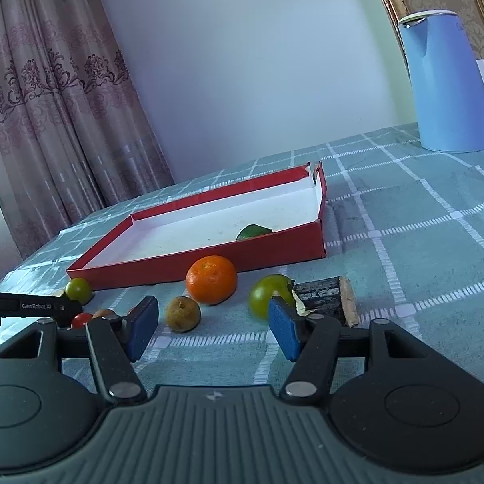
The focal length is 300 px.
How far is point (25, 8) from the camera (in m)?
0.836
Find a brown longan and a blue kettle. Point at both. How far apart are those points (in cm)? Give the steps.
Brown longan: at (183, 314), depth ≈ 22.0 cm
Blue kettle: at (445, 84), depth ≈ 31.3 cm
Offset across the image ≈ 47.4 cm
Depth offset = 31.3 - 22.0 = 9.3 cm
Total distance = √(offset across the image² + depth offset²) = √(47.4² + 9.3²) = 48.3 cm
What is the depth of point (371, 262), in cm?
21.7
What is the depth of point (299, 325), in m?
0.092
